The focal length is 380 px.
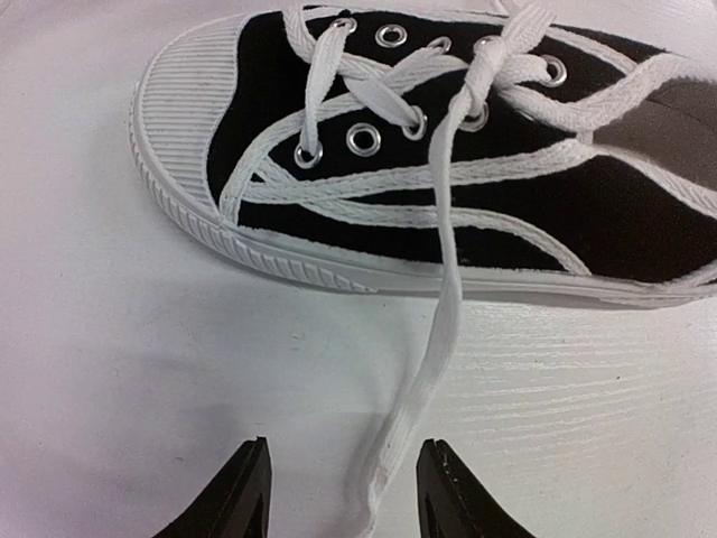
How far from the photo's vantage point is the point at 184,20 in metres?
0.160

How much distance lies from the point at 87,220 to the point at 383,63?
0.496 feet

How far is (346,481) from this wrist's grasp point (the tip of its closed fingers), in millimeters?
50

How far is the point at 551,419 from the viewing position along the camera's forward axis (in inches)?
4.97

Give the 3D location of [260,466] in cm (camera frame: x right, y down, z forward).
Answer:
(-2.2, 5.1, 8.4)

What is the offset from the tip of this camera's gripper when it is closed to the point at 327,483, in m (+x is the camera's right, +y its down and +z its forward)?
(-0.009, 0.034, 0.038)

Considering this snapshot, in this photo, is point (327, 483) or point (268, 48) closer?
point (268, 48)

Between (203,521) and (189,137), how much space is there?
0.102 metres

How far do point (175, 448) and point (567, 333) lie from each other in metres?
0.167

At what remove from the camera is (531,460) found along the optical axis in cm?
12.5

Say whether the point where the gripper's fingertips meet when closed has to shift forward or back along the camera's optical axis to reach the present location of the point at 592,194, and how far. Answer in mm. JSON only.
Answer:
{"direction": "back", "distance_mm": 21}

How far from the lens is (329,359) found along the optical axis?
0.137m

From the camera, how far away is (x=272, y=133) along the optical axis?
0.332 ft

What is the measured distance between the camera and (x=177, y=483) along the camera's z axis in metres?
0.137

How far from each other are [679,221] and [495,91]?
54 mm

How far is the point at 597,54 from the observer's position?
6.7 centimetres

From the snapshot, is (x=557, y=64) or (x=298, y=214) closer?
(x=557, y=64)

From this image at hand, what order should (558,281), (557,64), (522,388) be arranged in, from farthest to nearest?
(522,388)
(558,281)
(557,64)

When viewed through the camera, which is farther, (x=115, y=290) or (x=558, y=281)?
(x=115, y=290)

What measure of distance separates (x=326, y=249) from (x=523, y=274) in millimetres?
54

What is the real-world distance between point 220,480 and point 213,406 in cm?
7.4

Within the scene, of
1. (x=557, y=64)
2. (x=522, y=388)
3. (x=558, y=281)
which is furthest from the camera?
(x=522, y=388)

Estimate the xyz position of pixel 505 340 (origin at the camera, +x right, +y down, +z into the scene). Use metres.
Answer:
(0.058, 0.029, 0.131)

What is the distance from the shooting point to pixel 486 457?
127mm

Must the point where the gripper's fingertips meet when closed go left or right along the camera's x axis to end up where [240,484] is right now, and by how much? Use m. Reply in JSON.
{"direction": "left", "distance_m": 0.023}

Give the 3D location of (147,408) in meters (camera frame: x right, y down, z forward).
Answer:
(-0.087, 0.063, 0.141)

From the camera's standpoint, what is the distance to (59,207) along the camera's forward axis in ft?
0.512
